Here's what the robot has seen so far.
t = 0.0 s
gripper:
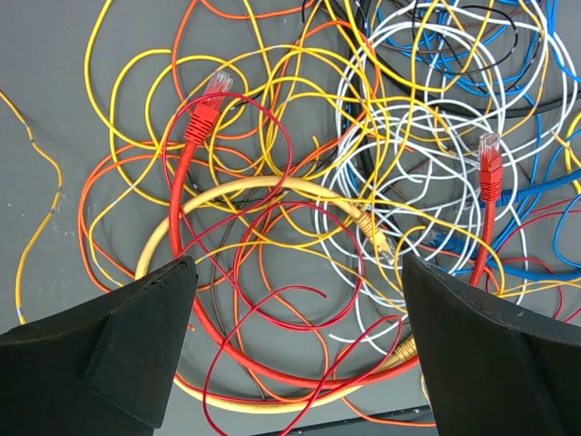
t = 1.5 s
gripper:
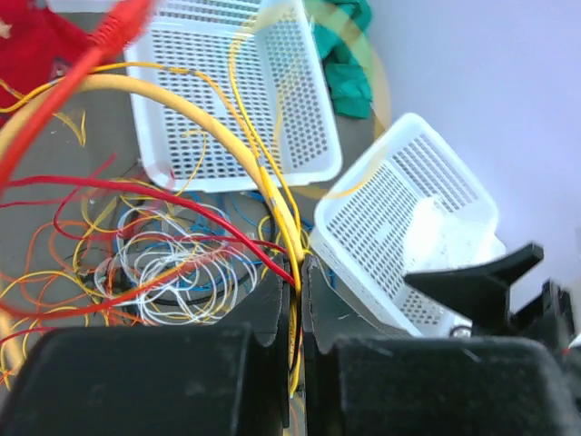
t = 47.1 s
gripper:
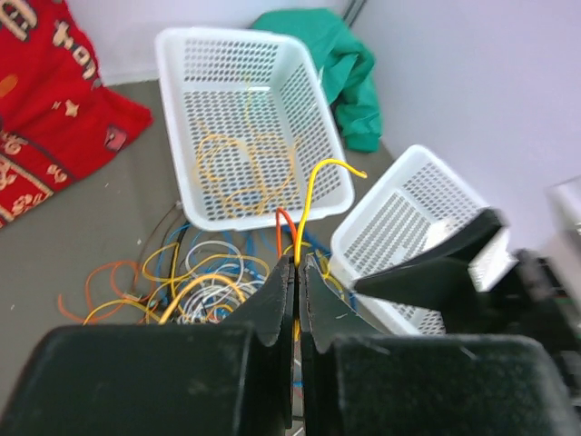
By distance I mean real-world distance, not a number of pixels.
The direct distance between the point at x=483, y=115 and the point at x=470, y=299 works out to 554 millimeters.
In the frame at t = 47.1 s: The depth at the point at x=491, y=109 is 676 millimeters.
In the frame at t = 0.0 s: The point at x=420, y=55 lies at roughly 225 millimeters from the camera.
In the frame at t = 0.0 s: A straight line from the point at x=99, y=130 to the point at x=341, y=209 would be 157 millimeters long.
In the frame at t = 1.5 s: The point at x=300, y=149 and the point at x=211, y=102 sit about 158 millimeters from each other.
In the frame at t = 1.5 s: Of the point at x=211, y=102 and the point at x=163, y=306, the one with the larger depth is the point at x=211, y=102.
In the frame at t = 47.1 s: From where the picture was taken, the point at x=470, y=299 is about 267 millimeters away.
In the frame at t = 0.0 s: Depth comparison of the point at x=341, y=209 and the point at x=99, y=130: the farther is the point at x=341, y=209.
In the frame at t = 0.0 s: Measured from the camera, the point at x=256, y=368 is 236 millimeters away.
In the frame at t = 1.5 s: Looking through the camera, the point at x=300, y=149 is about 564 millimeters away.
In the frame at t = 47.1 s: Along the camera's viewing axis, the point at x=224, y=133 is 645 millimeters out.
